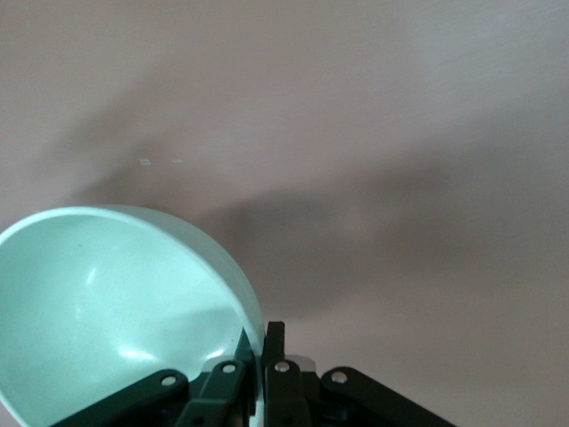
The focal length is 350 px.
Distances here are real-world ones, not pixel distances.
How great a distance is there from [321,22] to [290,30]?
0.027 m

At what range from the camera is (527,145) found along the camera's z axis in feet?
0.803

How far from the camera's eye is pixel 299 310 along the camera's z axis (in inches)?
14.38

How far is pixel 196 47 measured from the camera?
0.325 metres

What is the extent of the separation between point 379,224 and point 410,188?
0.137ft

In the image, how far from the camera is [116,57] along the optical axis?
365 mm

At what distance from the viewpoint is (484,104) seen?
0.248 m

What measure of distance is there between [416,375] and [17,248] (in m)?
0.334

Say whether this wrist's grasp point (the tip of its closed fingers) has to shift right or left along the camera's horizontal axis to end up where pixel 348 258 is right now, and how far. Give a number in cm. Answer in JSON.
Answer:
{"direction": "right", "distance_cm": 6.9}

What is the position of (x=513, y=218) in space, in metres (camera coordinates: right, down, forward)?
(0.173, 0.003, 0.261)

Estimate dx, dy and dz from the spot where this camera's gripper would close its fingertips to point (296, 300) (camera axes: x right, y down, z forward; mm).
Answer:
(21, 30, 199)

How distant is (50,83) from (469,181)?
471mm

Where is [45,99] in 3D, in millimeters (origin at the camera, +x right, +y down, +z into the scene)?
(-298, -143, 421)

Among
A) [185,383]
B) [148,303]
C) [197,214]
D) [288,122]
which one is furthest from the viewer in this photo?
[197,214]

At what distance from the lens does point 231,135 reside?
33.8 centimetres

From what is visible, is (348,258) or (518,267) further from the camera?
(348,258)

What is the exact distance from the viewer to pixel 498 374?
0.979 ft

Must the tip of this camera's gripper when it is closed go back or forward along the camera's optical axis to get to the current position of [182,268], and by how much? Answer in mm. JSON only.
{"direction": "forward", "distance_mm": 23}

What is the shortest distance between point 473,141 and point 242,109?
200 millimetres

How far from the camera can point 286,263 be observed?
1.165 feet

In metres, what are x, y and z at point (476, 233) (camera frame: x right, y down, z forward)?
(0.152, 0.015, 0.275)

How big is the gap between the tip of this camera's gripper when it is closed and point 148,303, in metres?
0.075

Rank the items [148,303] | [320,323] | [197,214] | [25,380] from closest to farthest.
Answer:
[25,380] → [148,303] → [320,323] → [197,214]

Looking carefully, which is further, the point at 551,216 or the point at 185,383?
the point at 551,216

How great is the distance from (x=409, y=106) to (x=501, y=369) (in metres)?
0.239

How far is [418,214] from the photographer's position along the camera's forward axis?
288 millimetres

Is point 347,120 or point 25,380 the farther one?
point 347,120
